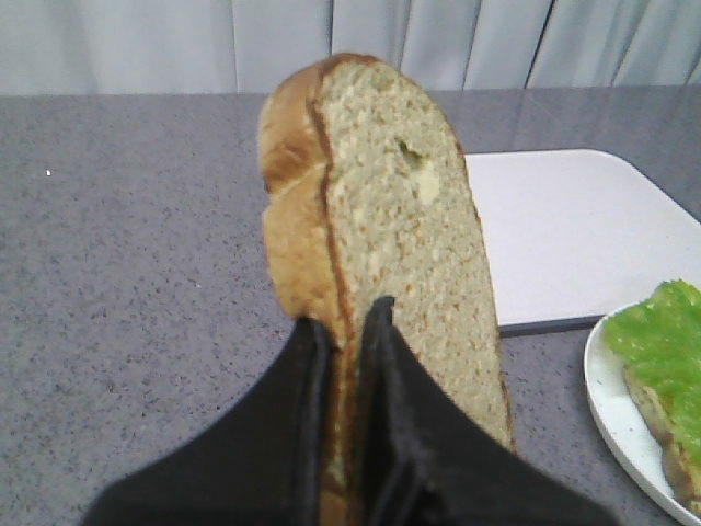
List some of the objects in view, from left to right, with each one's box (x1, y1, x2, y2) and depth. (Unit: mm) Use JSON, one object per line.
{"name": "white cutting board", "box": [467, 150, 701, 332], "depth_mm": 465}
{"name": "white plate", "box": [584, 309, 701, 526], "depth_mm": 321}
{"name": "green lettuce", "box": [602, 281, 701, 464], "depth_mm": 341}

